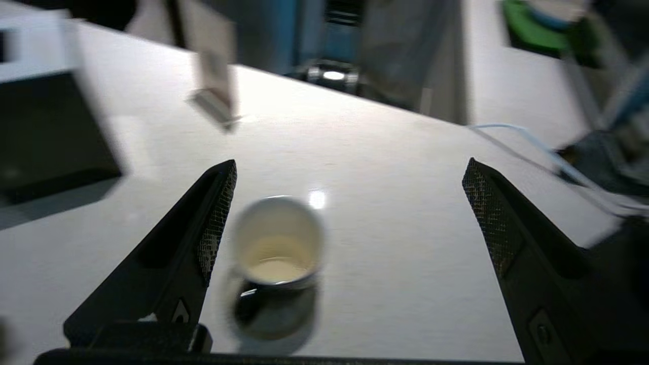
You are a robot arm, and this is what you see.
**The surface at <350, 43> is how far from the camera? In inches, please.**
55.0 inches

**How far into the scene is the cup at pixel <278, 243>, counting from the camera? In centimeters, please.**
33.5 centimeters

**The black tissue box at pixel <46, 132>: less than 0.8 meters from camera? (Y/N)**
Y

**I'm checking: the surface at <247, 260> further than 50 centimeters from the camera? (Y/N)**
N

